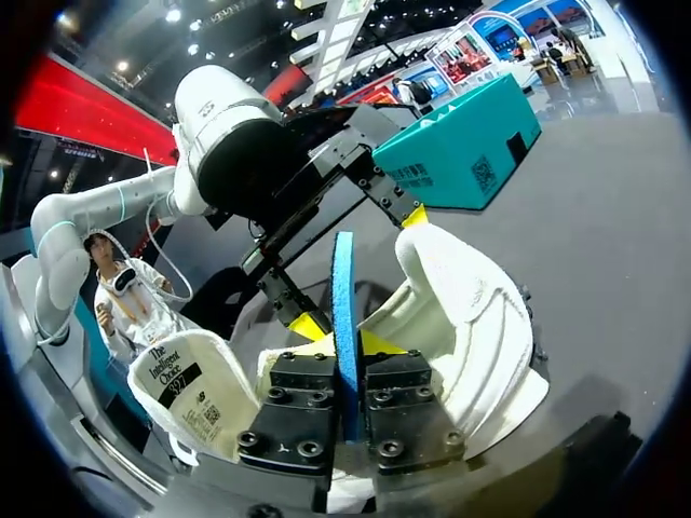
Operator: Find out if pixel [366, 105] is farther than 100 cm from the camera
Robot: no
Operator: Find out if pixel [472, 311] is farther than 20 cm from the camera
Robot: no
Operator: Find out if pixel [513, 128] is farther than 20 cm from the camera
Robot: yes
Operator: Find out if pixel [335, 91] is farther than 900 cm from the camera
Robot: no
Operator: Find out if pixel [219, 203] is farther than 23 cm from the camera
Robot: no
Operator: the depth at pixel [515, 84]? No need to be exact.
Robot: About 27 cm from the camera.
